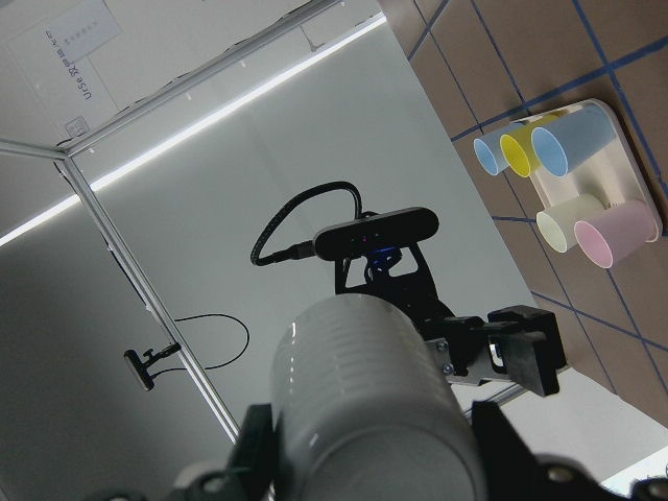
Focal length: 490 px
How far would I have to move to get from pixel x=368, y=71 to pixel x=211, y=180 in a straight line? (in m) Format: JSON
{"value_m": 1.0}
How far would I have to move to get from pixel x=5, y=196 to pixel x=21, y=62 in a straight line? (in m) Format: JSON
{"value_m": 0.7}
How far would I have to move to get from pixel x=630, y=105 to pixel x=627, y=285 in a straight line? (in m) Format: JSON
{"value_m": 0.4}
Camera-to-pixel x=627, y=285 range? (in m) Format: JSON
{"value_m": 0.8}
